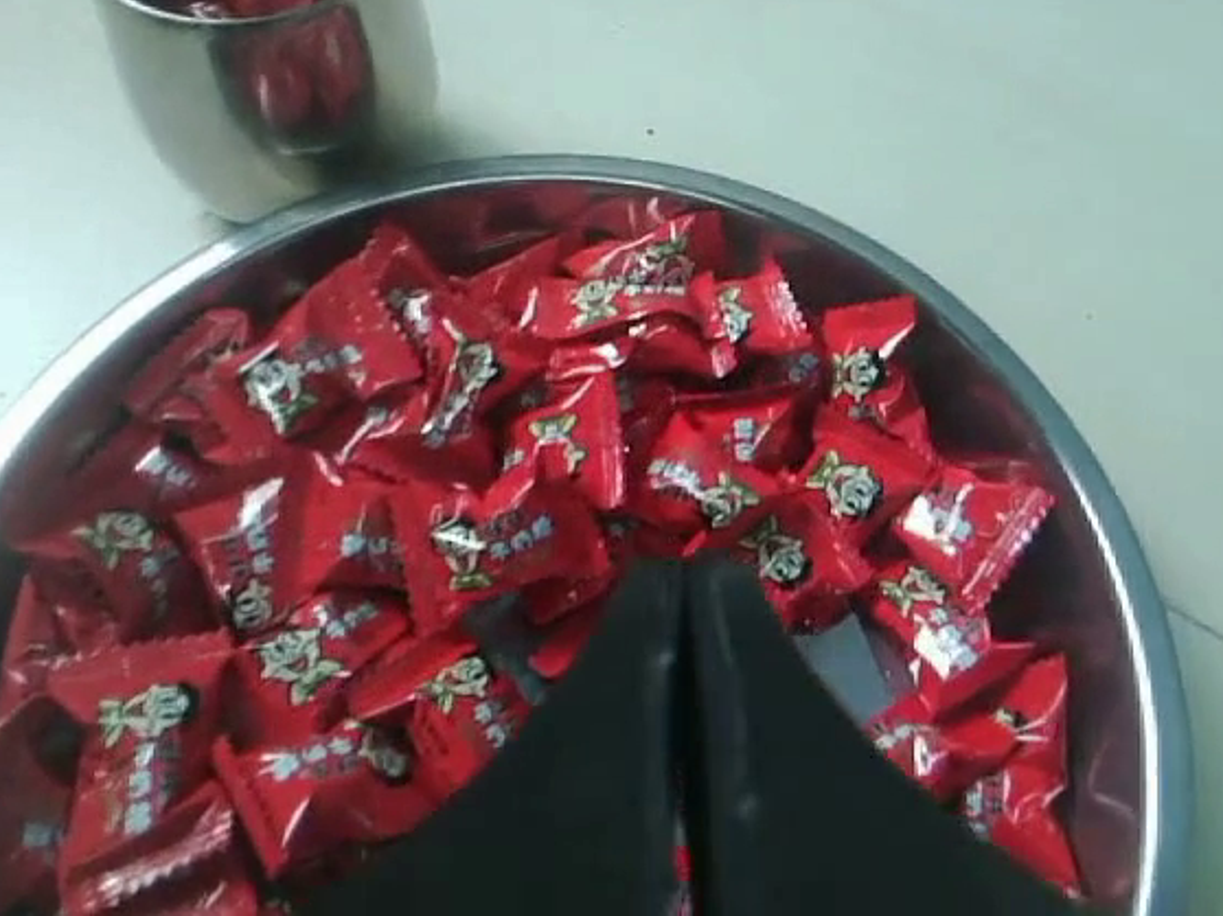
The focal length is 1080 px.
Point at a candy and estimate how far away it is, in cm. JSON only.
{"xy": [965, 527], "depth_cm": 23.1}
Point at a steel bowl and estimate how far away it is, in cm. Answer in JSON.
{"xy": [1081, 597], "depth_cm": 21.7}
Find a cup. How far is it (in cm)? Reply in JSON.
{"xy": [272, 110], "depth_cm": 24.5}
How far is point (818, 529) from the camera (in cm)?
23.7
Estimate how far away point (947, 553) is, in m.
0.23
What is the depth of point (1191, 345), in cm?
29.6
